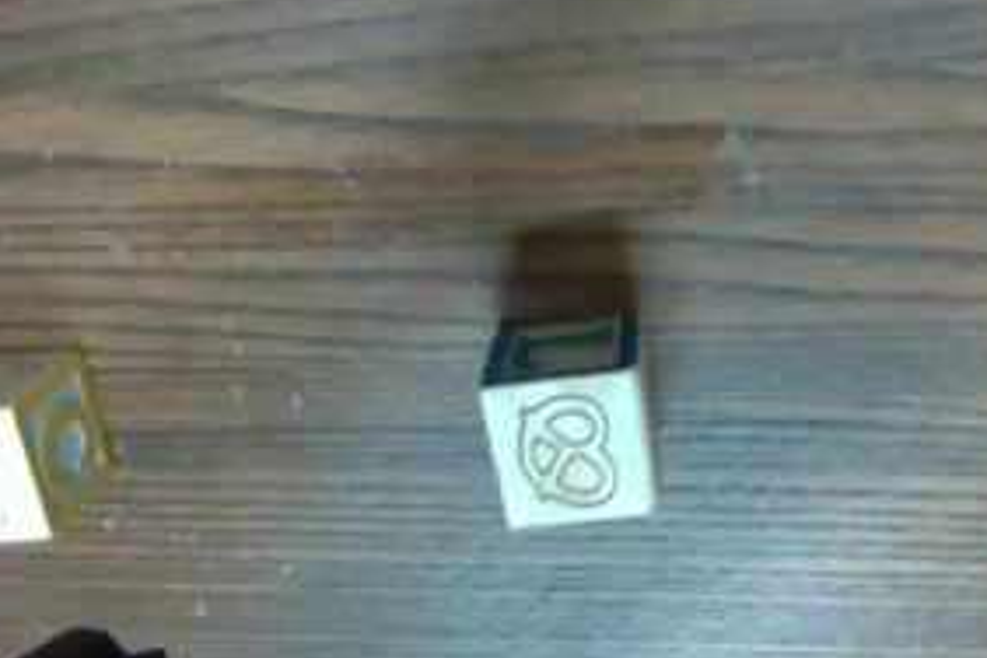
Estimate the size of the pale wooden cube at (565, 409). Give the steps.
Physical size ≈ 3.8 cm
Edge pixels: (556, 325), (577, 519)
Size in pixels = √((577 − 556)² + (519 − 325)²) = 195 px
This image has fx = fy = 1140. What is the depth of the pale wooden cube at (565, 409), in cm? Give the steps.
Depth = focal length × physical size ÷ size in pixels = 1140 × 3.8 ÷ 195 = 22.2 cm
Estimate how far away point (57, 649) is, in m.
0.085
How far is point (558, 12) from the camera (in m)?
0.212
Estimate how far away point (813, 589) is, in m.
0.253
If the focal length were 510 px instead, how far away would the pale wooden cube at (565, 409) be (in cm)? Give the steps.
Depth = focal length × physical size ÷ size in pixels = 510 × 3.8 ÷ 195 = 9.9 cm
